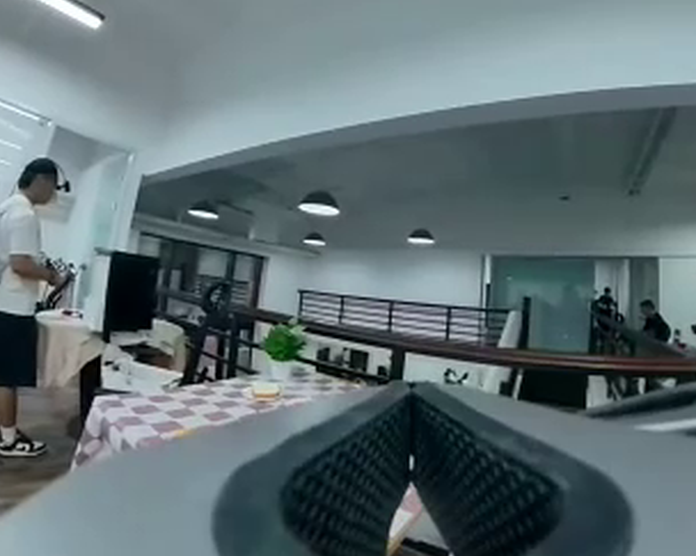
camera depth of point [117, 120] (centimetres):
329
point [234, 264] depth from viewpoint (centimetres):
695
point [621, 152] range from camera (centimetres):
376
